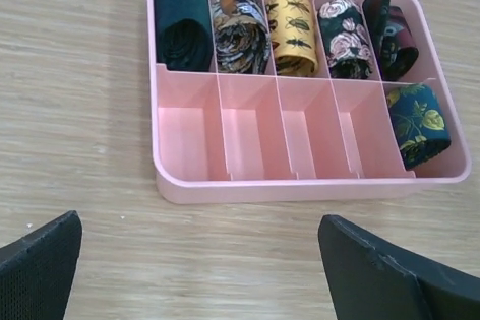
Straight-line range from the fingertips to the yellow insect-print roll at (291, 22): 320 mm.
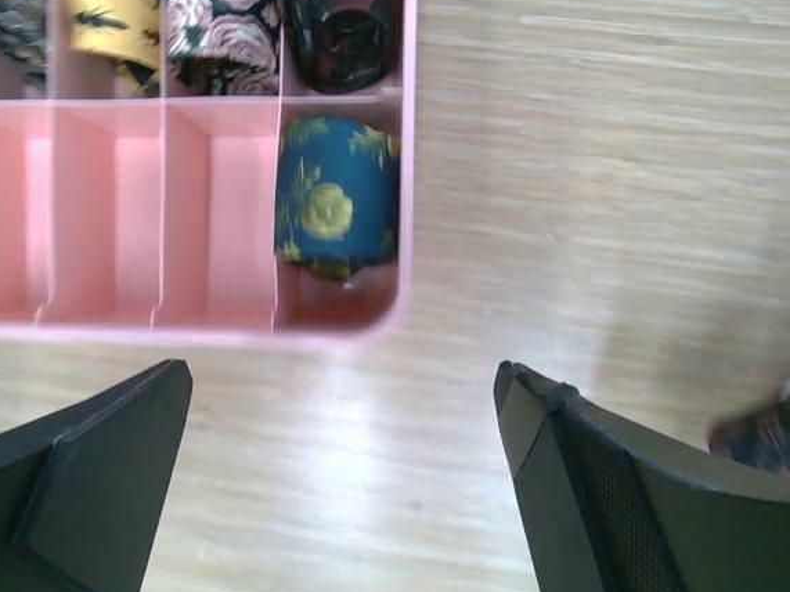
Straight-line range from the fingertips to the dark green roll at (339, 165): 127 mm.
